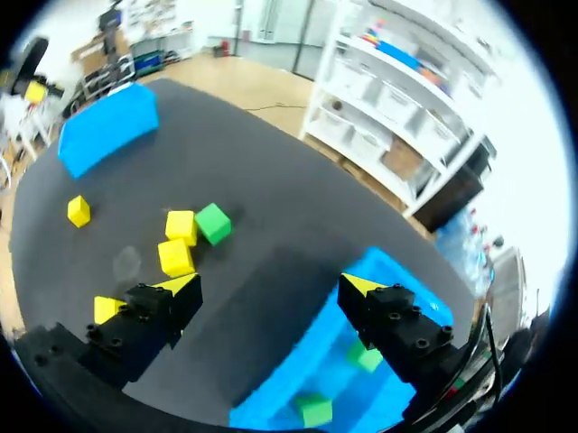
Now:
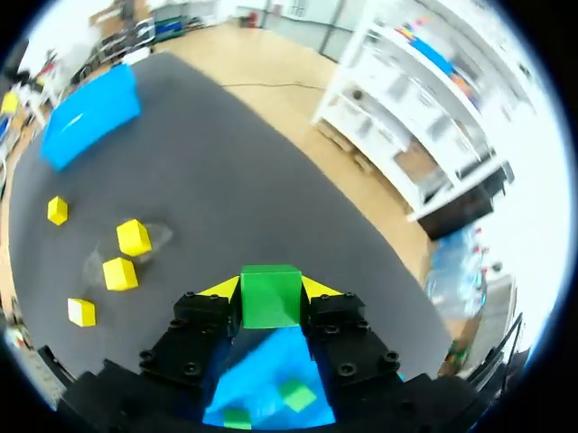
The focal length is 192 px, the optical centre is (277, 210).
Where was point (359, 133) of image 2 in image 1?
[344, 141]
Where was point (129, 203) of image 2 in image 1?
[162, 200]
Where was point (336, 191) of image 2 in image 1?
[346, 175]
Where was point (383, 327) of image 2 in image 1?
hidden
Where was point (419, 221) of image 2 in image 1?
[415, 216]
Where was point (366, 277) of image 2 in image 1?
[388, 238]
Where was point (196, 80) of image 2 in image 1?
[203, 99]
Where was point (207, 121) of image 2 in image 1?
[225, 130]
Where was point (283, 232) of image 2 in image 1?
[313, 208]
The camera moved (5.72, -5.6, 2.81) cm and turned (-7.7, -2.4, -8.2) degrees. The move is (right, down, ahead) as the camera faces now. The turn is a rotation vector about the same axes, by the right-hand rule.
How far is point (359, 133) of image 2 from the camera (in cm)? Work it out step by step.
Same point in image 1: (344, 141)
Lens distortion: too large to triangulate
Depth by eye ≈ 122.1 cm
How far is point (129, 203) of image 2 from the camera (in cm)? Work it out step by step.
Same point in image 1: (162, 200)
Lens distortion: too large to triangulate
Depth by eye ≈ 20.1 cm
